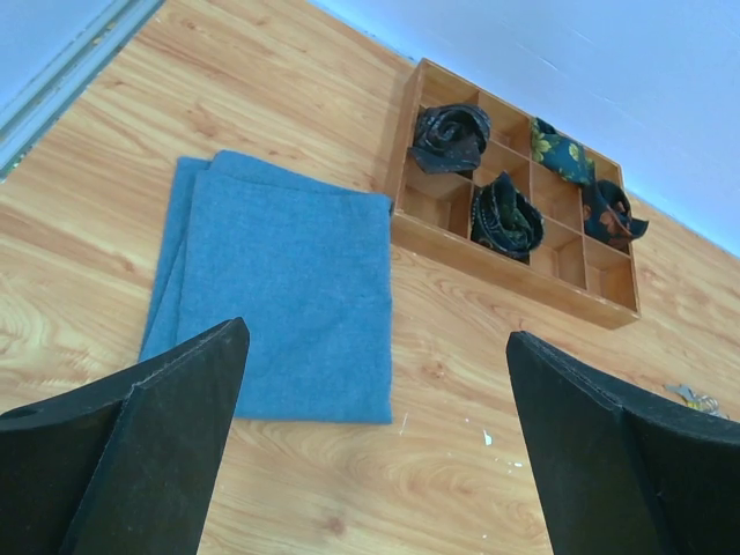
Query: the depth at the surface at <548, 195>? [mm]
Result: 617 millimeters
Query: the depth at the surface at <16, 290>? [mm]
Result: 332 millimeters
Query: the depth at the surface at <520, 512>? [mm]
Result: 430 millimeters
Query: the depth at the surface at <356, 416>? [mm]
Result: 385 millimeters
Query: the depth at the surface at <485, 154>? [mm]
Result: 590 millimeters
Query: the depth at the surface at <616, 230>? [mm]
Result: 561 millimeters
